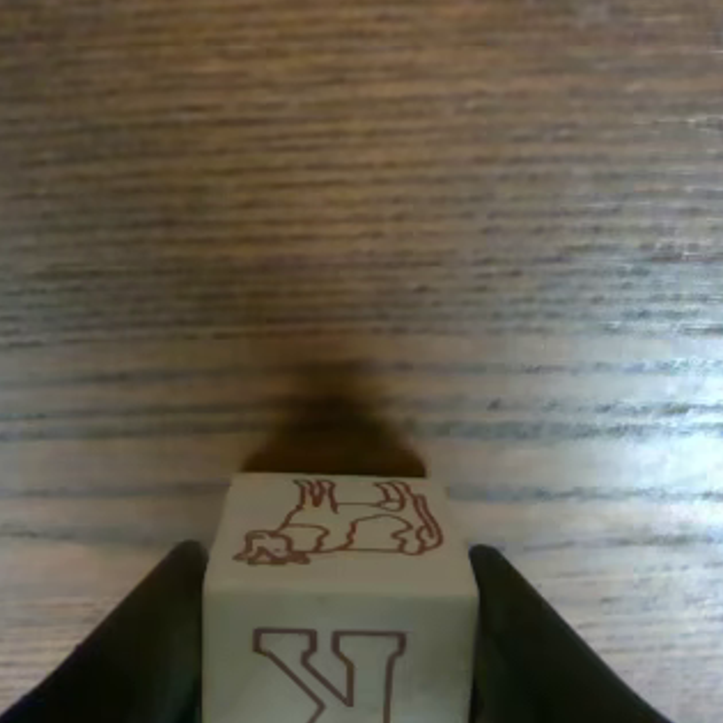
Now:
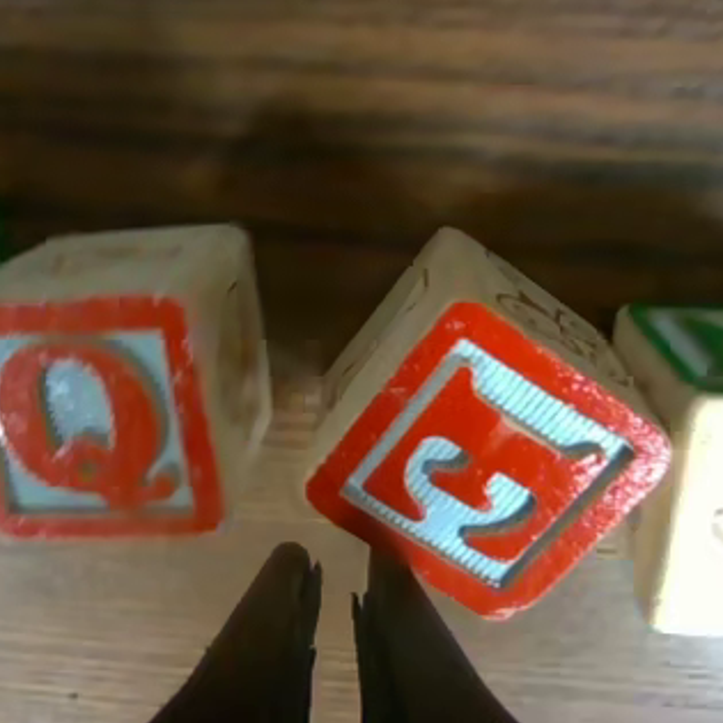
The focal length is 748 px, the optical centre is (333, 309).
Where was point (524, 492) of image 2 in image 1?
out of view
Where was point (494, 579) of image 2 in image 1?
out of view
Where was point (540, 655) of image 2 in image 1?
out of view
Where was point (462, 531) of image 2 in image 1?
out of view
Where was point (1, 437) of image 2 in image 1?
out of view
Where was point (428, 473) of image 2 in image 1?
out of view
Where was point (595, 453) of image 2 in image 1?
out of view
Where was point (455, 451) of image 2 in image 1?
out of view
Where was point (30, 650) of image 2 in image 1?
out of view
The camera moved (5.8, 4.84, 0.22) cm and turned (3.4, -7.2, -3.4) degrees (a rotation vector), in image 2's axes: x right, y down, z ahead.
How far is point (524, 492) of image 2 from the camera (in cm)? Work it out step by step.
In image 1: out of view, so can't triangulate
Depth by eye ~ 7.6 cm
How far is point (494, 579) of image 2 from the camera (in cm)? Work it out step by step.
In image 1: out of view, so can't triangulate
Depth by eye ~ 7.9 cm
